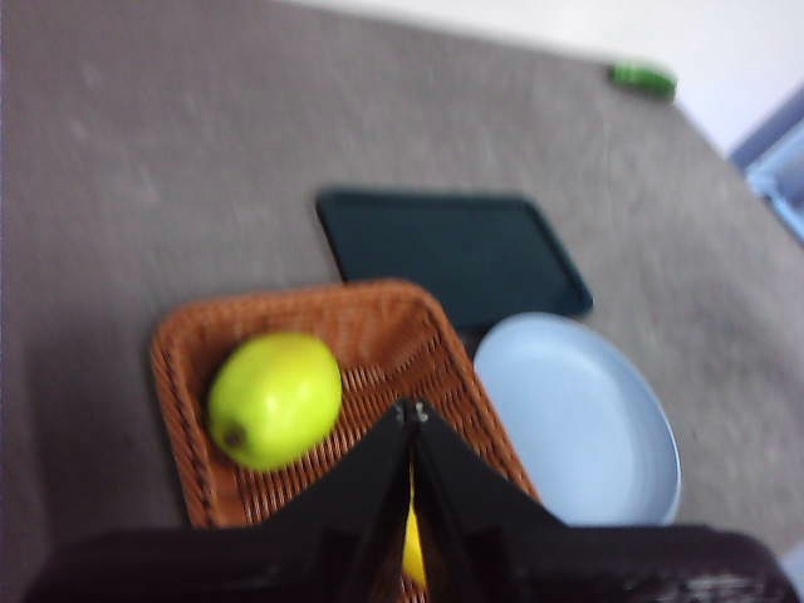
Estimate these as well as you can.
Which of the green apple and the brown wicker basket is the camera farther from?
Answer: the brown wicker basket
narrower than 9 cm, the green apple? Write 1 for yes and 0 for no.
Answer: 1
